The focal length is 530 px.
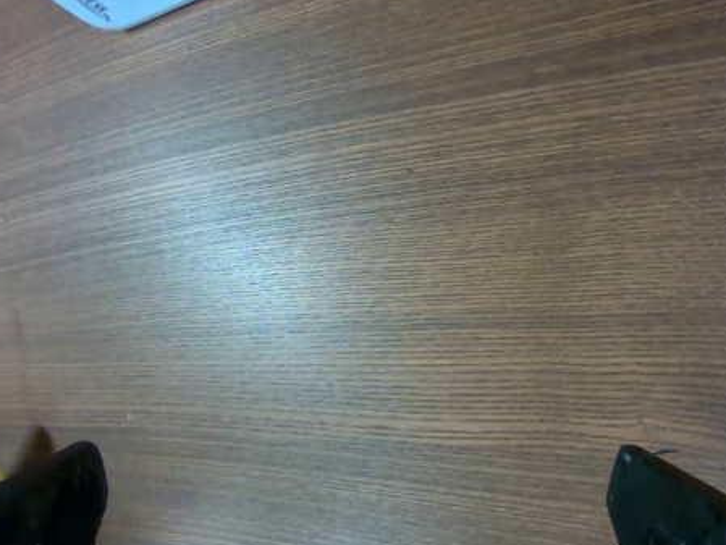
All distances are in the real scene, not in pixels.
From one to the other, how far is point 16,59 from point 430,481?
0.367m

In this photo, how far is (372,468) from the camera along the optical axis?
248 mm

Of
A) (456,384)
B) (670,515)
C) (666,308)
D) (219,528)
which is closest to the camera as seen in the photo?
(670,515)

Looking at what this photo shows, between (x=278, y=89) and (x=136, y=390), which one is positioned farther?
(x=136, y=390)

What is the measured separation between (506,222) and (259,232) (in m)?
0.124

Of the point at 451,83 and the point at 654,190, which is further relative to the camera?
the point at 451,83

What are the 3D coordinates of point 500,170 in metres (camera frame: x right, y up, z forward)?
(0.059, 0.044, 0.226)

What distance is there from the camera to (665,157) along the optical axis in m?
0.202

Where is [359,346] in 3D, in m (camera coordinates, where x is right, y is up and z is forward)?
(-0.002, -0.035, 0.251)

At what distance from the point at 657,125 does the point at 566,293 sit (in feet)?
0.241

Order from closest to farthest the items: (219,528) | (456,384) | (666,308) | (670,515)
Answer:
1. (670,515)
2. (666,308)
3. (456,384)
4. (219,528)

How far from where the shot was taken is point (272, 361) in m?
0.269

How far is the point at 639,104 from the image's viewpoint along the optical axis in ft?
0.675

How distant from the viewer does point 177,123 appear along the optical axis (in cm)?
29.2

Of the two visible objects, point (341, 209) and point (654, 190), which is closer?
point (654, 190)

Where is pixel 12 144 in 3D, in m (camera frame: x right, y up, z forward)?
(-0.233, 0.085, 0.344)

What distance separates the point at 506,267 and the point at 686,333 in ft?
0.235

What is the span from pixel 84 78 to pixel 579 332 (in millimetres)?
314

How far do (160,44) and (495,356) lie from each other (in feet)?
0.816

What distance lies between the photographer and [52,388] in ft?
1.085

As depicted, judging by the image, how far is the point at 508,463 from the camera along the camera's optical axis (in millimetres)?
225

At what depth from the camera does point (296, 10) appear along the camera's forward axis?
263 mm

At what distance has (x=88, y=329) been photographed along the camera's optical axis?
0.319 m
